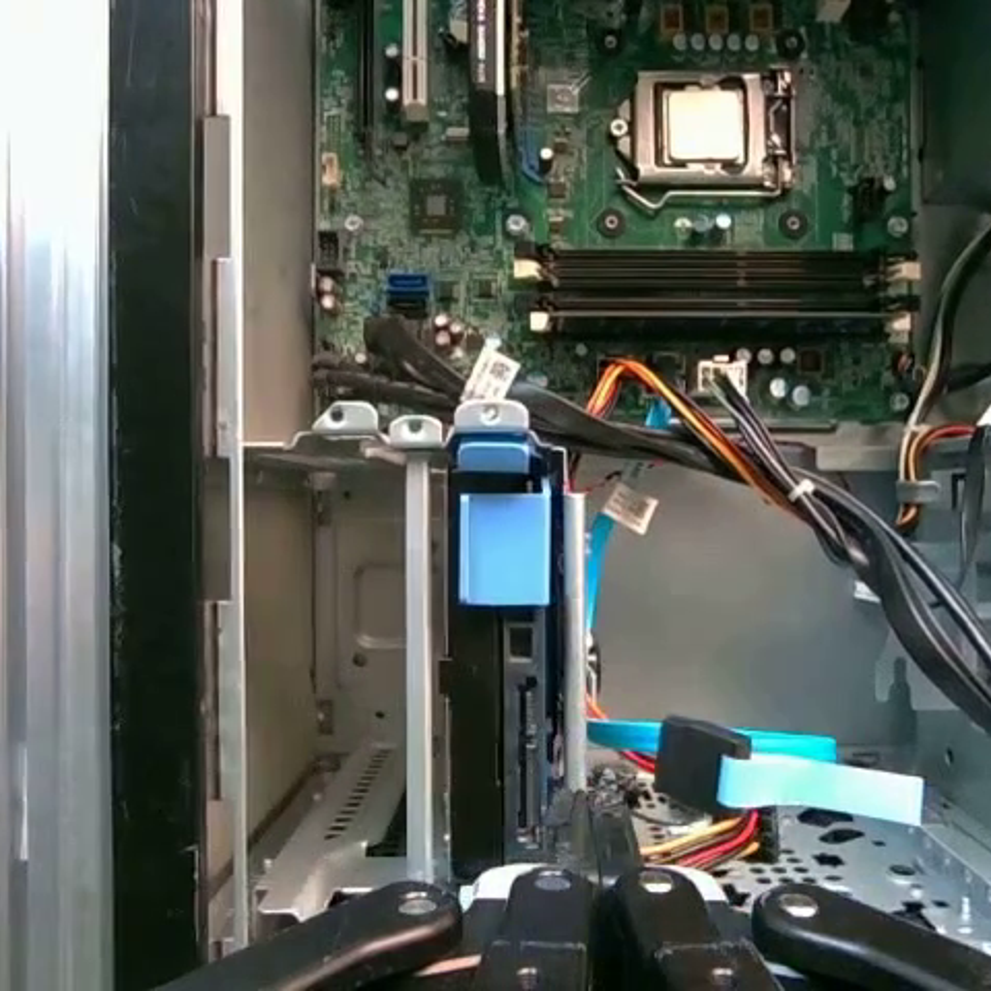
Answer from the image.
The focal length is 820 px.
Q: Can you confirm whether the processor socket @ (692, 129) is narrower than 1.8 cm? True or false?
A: False
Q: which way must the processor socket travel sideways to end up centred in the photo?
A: Left
